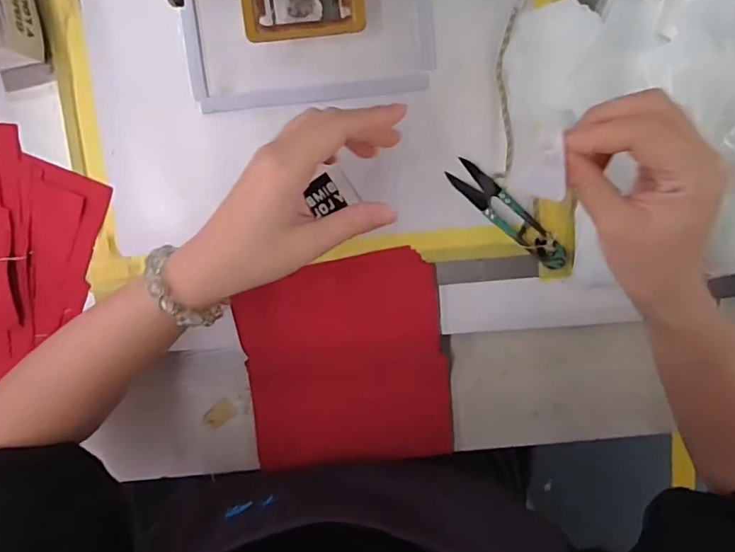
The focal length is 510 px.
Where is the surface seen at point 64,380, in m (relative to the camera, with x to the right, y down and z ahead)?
(-0.190, 0.065, 0.322)

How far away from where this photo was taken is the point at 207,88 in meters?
0.366

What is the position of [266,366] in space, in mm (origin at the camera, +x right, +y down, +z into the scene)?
(-79, 71, 404)

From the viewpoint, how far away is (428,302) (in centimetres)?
38.6

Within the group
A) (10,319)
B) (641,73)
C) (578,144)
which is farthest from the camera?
(10,319)

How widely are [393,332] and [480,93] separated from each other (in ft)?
0.609

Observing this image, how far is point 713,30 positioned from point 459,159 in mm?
181

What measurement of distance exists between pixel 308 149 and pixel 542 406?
0.986 ft

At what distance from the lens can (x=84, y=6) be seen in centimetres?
36.1

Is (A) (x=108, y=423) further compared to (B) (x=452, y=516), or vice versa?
(A) (x=108, y=423)

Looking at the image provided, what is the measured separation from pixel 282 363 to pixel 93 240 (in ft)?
0.549

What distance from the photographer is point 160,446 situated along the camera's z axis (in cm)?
41.4

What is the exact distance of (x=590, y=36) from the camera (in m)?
0.354

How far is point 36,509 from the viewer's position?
313mm

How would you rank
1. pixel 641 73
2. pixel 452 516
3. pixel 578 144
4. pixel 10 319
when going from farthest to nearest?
pixel 10 319 > pixel 641 73 > pixel 452 516 > pixel 578 144

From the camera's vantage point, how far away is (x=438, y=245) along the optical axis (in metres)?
0.386

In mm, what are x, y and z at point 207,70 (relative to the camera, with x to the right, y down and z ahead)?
(-113, -146, 365)

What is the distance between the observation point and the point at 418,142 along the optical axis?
370 millimetres

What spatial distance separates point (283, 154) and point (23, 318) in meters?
0.261

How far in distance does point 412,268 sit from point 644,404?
0.226 m

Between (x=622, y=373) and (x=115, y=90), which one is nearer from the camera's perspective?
(x=115, y=90)

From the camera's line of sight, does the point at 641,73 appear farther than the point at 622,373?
No

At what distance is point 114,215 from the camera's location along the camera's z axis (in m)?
0.380
